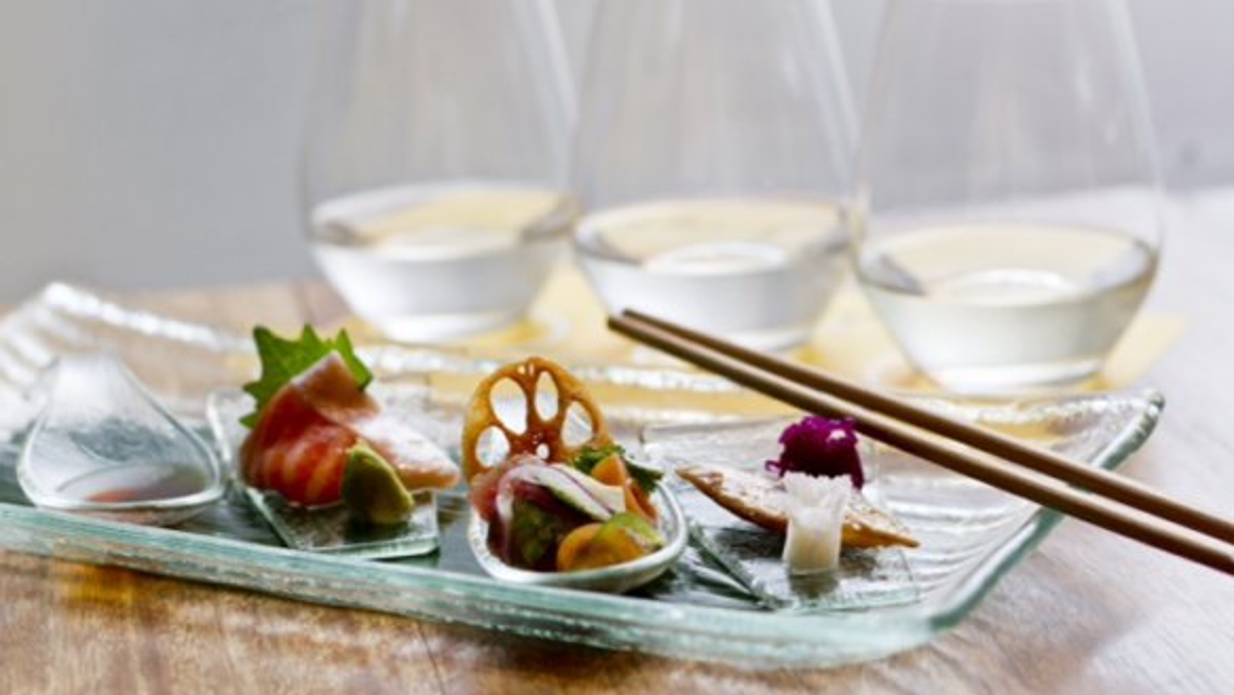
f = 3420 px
The red sashimi slice at (326, 440): more than 56 cm from the lens or not? True or false? true
How far away does the green herb garnish at (296, 362) sit from the point where this was shot? 94.4 cm
Camera-to-small glass spoon at (113, 448) range? 93.2 cm
Could you work out the distance between the red sashimi slice at (326, 440) and the small glass spoon at (113, 448)? 7.3 cm
What's the spatial distance between the green herb garnish at (296, 362) and the pale sake liquid at (1006, 301)? 20.4 cm
What distance separates point (484, 231) from point (596, 182)? 5.4 cm
How far does the pale sake liquid at (1006, 301) lie from the point of view of this shot? 98.0 cm
